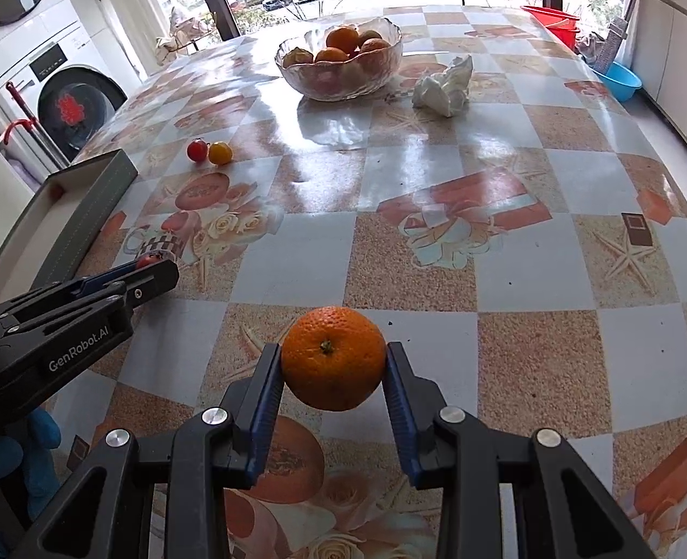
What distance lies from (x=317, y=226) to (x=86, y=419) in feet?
0.645

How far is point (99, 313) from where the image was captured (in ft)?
0.350

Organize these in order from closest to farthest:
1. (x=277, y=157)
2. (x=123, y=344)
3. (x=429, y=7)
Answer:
(x=123, y=344) < (x=277, y=157) < (x=429, y=7)

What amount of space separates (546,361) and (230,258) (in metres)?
0.183

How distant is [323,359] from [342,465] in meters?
0.057

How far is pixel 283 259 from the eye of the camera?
0.614 ft

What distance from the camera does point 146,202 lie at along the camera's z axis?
0.844 ft

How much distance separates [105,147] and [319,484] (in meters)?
0.517

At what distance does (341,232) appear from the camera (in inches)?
7.43

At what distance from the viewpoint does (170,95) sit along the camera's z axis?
0.417 meters

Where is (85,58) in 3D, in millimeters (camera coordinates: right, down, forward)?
(-1180, -1014, 919)

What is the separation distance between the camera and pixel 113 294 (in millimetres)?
134

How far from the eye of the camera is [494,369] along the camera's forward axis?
0.132 metres

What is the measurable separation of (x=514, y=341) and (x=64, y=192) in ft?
1.758

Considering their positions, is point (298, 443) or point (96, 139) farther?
point (96, 139)

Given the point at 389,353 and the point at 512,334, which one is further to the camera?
the point at 512,334

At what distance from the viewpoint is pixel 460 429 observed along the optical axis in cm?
7.0

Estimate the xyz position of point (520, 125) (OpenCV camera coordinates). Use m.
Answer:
(0.138, -0.116, 0.210)

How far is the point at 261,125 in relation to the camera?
10.94 inches

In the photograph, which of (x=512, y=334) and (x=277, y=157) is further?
(x=277, y=157)

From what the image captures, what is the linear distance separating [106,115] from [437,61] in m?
1.172

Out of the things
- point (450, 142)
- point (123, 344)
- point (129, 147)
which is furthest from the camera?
point (129, 147)

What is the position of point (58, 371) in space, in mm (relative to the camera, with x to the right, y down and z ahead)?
(-102, 34, 83)
